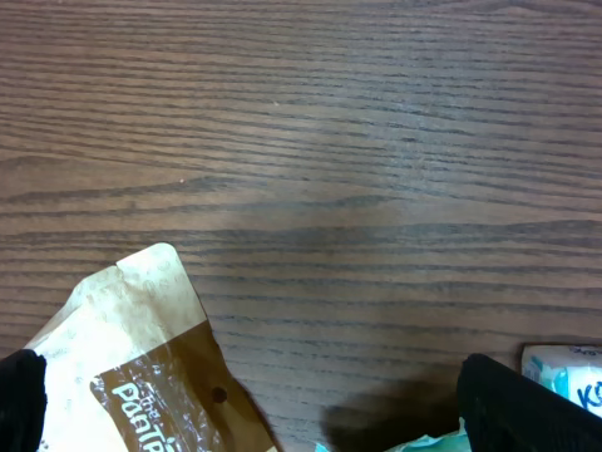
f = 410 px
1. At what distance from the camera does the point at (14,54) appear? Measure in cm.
~19.4 cm
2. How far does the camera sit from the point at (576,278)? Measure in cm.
~17.6 cm
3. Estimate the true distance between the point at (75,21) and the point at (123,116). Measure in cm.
~5.3 cm
